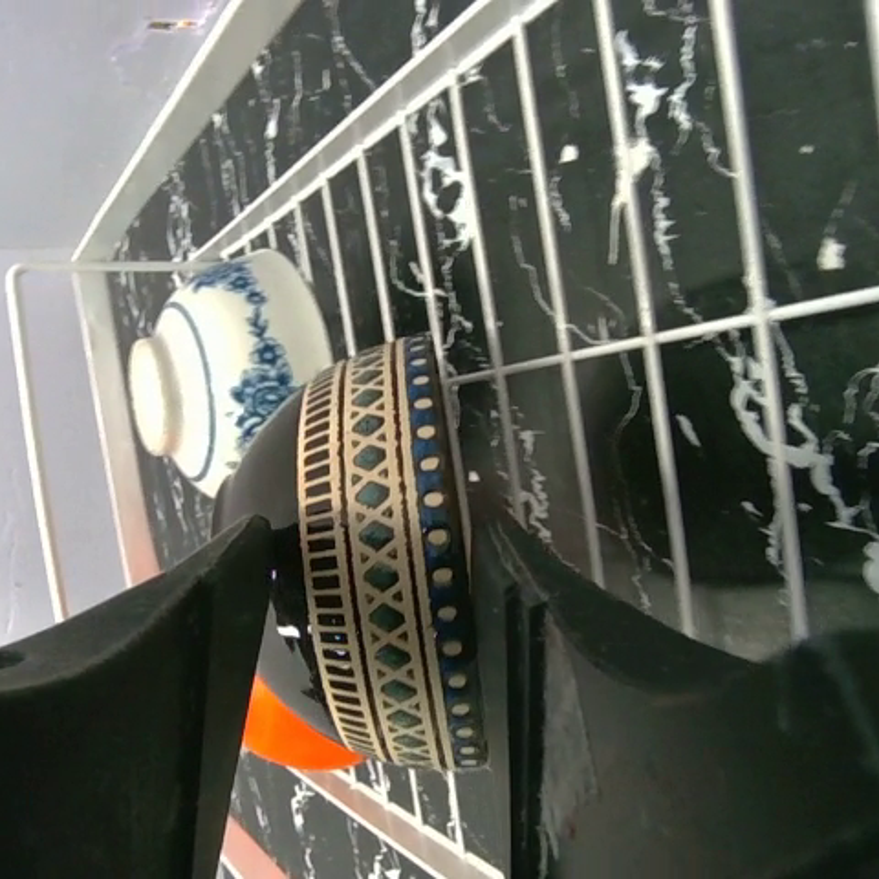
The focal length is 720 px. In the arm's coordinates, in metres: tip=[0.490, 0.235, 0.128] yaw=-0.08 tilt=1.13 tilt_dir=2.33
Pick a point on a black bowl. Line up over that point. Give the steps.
Black bowl: at (367, 651)
Spot straight below the gripper: (372, 527)
Error right in the picture ≈ 0.012 m
Error up in the picture ≈ -0.020 m
Picture right, in the arm's axes = (cos(yaw), sin(yaw)) = (cos(-0.08), sin(-0.08)) = (0.997, -0.080)
Picture up, in the arm's axes = (-sin(yaw), cos(yaw)) = (0.080, 0.997)
Move = error right · picture right + error up · picture up = 0.012 · (0.997, -0.080) + (-0.020) · (0.080, 0.997) = (0.010, -0.021) m
New position = tip + move = (0.490, 0.235) + (0.010, -0.021) = (0.500, 0.214) m
Length of the move = √(0.010² + (-0.021)²) = 0.023 m
Lined up before moving (within 0.02 m)? 0.023 ≥ 0.02, so no
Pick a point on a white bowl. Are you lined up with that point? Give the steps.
White bowl: at (240, 337)
Spot straight below the gripper: (372, 527)
Error right in the picture ≈ -0.141 m
Error up in the picture ≈ 0.028 m
Picture right, in the arm's axes = (cos(yaw), sin(yaw)) = (cos(-0.08), sin(-0.08)) = (0.997, -0.080)
Picture up, in the arm's axes = (-sin(yaw), cos(yaw)) = (0.080, 0.997)
Move = error right · picture right + error up · picture up = -0.141 · (0.997, -0.080) + 0.028 · (0.080, 0.997) = (-0.138, 0.039) m
New position = tip + move = (0.490, 0.235) + (-0.138, 0.039) = (0.352, 0.274) m
Length of the move = √((-0.138)² + 0.039²) = 0.143 m
Lined up (within 0.02 m)? 0.143 ≥ 0.02, so no
